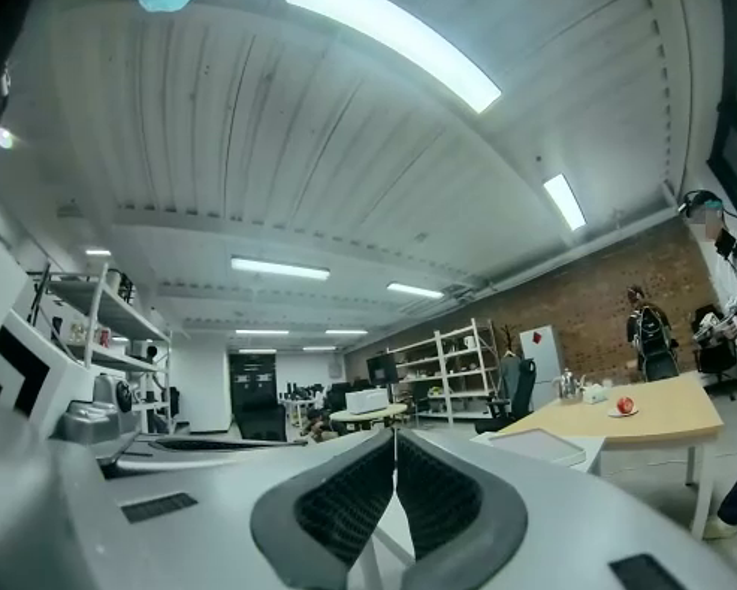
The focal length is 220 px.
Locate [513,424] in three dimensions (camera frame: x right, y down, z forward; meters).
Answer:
(0.806, 0.726, 0.986)

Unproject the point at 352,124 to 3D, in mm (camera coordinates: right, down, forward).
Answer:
(-151, -1269, 1513)

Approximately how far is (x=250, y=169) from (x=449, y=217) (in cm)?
214.4

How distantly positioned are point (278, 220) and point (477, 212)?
2299 millimetres

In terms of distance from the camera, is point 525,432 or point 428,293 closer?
point 525,432

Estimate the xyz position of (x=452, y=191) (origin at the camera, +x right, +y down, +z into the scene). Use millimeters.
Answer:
(850, -1104, 2198)

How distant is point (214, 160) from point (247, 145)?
1.081 ft

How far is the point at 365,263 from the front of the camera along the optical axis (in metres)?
3.175

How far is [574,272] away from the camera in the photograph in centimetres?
286.5

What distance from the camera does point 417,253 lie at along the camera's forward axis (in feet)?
11.016

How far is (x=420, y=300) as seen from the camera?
5.175 meters

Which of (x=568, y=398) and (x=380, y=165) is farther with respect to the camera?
(x=380, y=165)

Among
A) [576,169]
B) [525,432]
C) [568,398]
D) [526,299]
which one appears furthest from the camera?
[526,299]

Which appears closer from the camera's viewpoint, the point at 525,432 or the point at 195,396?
the point at 525,432

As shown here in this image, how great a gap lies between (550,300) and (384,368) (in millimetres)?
3636

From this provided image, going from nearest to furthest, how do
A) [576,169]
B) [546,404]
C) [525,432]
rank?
[525,432] < [576,169] < [546,404]

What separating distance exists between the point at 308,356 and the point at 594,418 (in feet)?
21.991

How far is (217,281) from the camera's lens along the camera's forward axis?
11.498 ft

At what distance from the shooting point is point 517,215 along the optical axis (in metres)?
2.514

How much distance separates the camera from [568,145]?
57.53 inches

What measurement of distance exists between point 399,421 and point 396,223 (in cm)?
429.3

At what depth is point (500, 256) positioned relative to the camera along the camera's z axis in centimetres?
353.1

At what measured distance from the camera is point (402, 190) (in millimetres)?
2183
